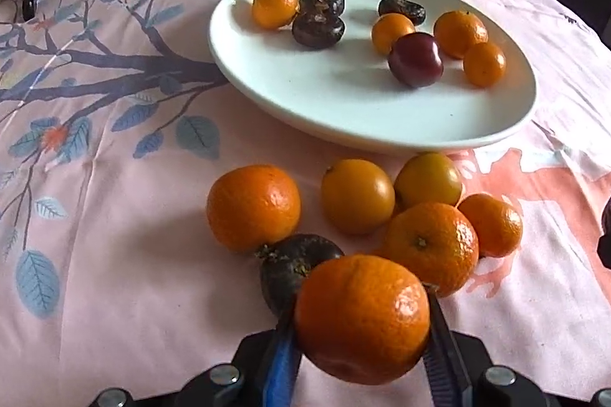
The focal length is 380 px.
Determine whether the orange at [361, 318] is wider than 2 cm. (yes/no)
Yes
